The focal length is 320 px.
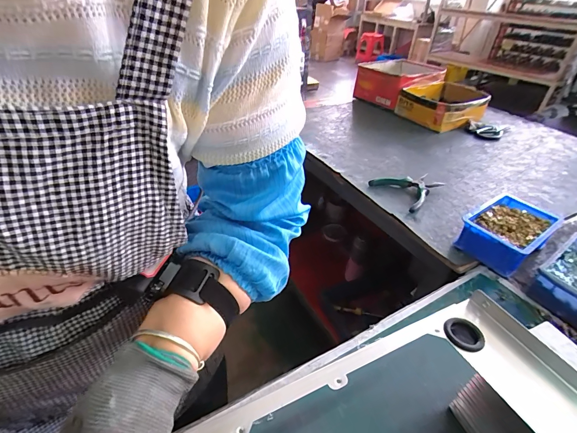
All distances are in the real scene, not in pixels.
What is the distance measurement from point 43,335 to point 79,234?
15.6 cm

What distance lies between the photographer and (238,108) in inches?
8.87

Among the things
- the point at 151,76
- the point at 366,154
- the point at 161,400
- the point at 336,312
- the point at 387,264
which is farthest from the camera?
the point at 387,264

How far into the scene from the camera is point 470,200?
63.5 centimetres

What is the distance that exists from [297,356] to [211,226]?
917 mm

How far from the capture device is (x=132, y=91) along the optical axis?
163 mm

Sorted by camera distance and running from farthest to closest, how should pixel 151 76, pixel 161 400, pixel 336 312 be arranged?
pixel 336 312 → pixel 161 400 → pixel 151 76

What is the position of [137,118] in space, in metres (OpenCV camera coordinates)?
(-0.082, -0.053, 0.172)

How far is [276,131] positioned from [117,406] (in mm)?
223

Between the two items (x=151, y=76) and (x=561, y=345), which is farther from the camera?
(x=561, y=345)

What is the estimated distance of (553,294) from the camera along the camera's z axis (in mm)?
418

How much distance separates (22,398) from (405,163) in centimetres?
77.2

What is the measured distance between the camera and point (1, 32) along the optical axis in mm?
134

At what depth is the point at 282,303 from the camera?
3.827ft

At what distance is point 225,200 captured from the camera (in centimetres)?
30.0

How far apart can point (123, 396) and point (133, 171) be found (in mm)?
153

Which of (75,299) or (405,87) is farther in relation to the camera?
(405,87)

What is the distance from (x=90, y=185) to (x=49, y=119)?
0.037 meters

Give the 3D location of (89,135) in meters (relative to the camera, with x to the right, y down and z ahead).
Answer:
(-0.102, -0.042, 0.163)

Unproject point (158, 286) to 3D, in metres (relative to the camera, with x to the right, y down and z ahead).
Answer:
(-0.117, 0.063, 0.286)

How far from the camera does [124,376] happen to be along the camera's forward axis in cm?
22.7

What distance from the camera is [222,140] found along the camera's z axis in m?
0.241

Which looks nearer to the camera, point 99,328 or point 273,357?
point 99,328
